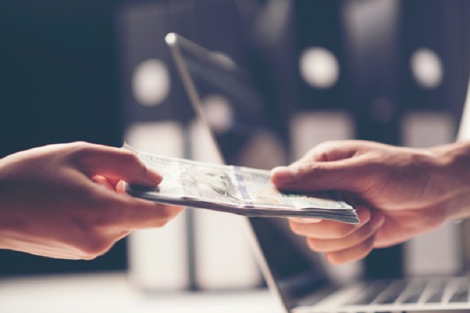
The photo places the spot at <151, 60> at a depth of 702 mm.
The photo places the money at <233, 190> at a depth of 406 mm.
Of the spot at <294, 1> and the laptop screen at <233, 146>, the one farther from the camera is the spot at <294, 1>.
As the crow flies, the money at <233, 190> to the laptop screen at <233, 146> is 109 mm.
